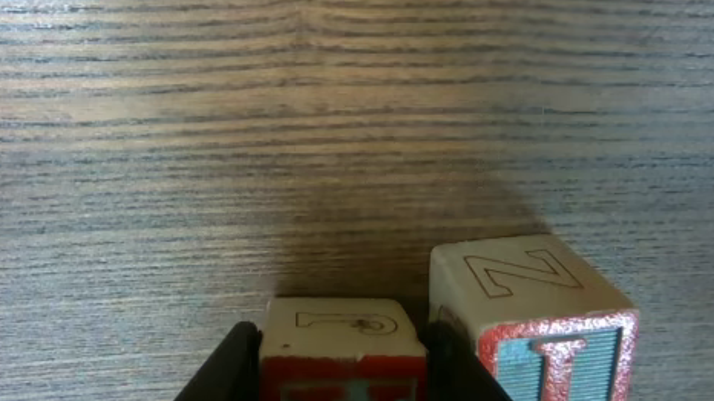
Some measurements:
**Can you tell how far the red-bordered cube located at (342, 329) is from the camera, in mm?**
93

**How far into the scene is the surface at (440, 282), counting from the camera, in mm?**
106

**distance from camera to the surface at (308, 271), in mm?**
113

